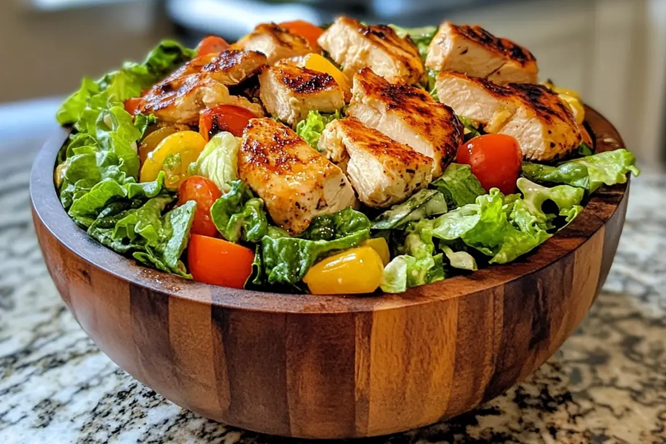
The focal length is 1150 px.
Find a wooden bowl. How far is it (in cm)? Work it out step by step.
Location: (330, 332)
Endpoints: (86, 328), (586, 312)
Size in the image = sqrt((586 - 86)^2 + (328 - 312)^2) = 500 px
Physical size: about 20.6 cm
Distance = focal length * physical size / size in the image = 1150 * 20.6 / 500 = 47.4 cm
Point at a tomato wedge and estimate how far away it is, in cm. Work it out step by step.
Location: (219, 261)
Endpoints: (187, 250), (251, 272)
Size in the image = sqrt((251 - 187)^2 + (272 - 250)^2) = 68 px
Physical size: about 2.9 cm
Distance = focal length * physical size / size in the image = 1150 * 2.9 / 68 = 49.0 cm
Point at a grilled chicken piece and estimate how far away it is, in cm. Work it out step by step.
Location: (514, 112)
Endpoints: (437, 80), (580, 140)
Size in the image = sqrt((580 - 437)^2 + (140 - 80)^2) = 155 px
Physical size: about 7.6 cm
Distance = focal length * physical size / size in the image = 1150 * 7.6 / 155 = 56.4 cm
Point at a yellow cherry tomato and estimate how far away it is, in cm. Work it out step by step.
Location: (346, 273)
Endpoints: (303, 281), (383, 265)
Size in the image = sqrt((383 - 303)^2 + (281 - 265)^2) = 82 px
Physical size: about 3.3 cm
Distance = focal length * physical size / size in the image = 1150 * 3.3 / 82 = 46.3 cm
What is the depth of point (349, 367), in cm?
46.2
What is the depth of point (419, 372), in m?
0.47
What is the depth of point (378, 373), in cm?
46.6
